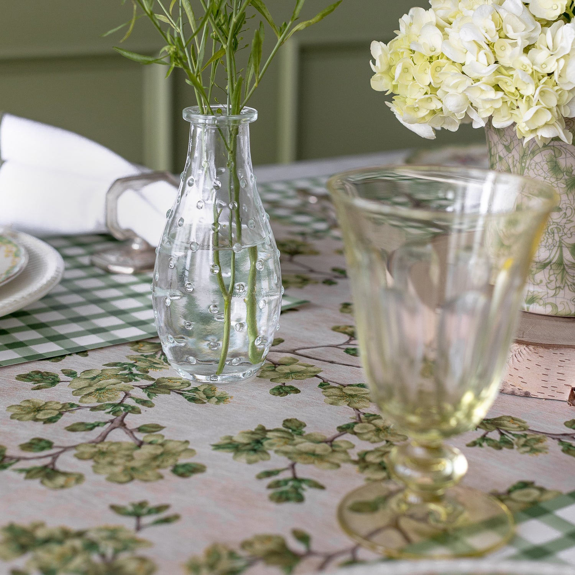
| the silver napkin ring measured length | 7.1 cm |
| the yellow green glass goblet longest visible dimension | 15.6 cm |
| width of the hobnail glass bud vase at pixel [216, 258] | 6.2 cm |
